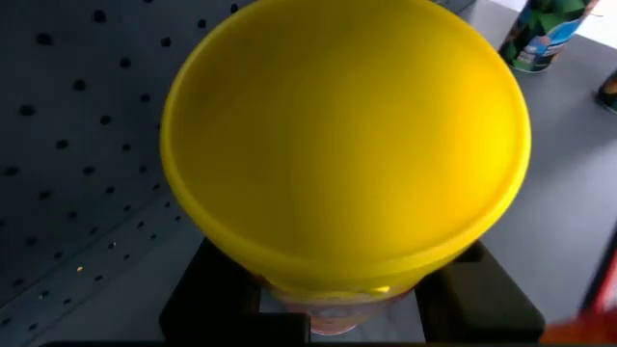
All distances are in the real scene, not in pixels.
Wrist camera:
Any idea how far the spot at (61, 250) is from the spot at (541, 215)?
40.1 cm
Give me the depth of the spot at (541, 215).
29.1 cm
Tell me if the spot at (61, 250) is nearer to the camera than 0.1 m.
no
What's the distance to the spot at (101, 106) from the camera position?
18.1 cm
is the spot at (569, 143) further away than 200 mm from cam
yes
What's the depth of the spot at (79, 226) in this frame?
22.0 cm
